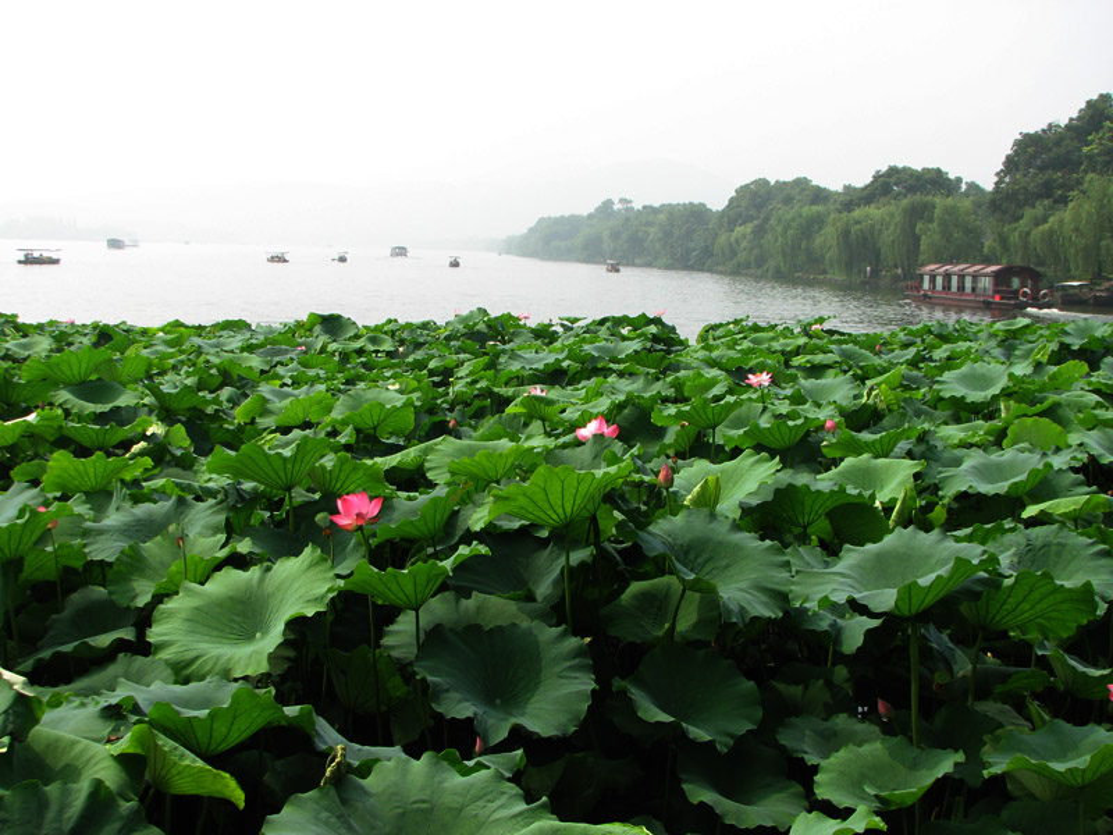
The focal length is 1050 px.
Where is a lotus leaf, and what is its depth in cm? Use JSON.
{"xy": [238, 617], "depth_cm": 274.7}
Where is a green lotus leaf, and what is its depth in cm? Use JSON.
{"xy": [893, 572], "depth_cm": 282.5}
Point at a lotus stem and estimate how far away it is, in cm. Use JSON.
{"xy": [914, 678], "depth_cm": 258.0}
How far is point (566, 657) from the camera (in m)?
2.638
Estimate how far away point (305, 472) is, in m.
3.377
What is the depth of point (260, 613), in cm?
276.7
